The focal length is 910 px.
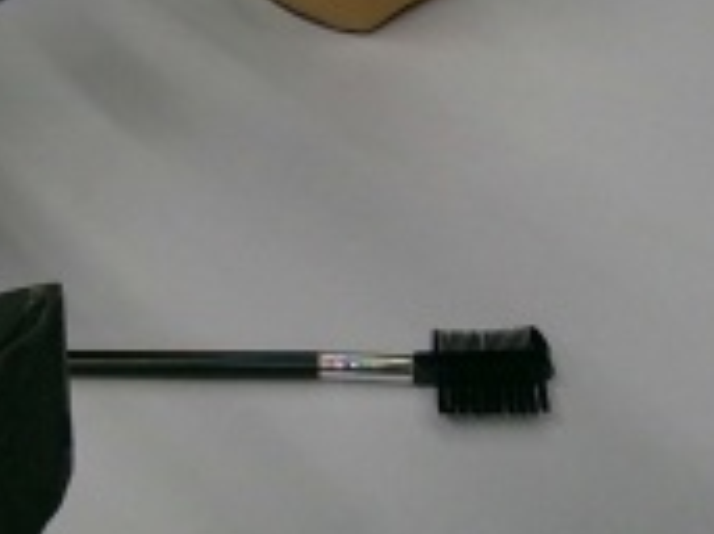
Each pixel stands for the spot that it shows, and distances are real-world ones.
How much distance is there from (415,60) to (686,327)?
0.376 ft

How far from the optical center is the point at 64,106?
263 millimetres

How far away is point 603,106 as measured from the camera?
0.841 feet

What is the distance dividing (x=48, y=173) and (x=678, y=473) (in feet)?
0.57

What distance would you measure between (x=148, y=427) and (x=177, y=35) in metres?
0.14

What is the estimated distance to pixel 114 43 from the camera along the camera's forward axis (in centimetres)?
28.2

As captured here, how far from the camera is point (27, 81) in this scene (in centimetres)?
27.1

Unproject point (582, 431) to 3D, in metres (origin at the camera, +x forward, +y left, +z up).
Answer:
(0.188, -0.046, -0.034)

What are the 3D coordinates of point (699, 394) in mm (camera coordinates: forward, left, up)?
(194, -72, -27)

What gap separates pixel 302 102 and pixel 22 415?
189 mm

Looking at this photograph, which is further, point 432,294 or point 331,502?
point 432,294

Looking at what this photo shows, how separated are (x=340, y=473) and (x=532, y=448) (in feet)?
0.13

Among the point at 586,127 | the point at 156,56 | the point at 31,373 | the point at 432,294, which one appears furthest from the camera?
the point at 156,56

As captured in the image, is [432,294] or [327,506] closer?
[327,506]

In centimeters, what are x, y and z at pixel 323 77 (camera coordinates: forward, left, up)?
(26.7, 1.0, 5.6)

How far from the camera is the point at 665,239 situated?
0.22m

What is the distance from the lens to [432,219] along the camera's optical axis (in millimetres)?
229

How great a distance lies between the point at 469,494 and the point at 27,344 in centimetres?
11.7

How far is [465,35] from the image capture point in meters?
0.28

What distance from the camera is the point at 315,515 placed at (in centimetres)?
17.7

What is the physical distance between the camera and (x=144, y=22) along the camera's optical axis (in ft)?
0.95

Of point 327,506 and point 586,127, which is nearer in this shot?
point 327,506

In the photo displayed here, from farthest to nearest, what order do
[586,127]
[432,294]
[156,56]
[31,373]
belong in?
[156,56] → [586,127] → [432,294] → [31,373]
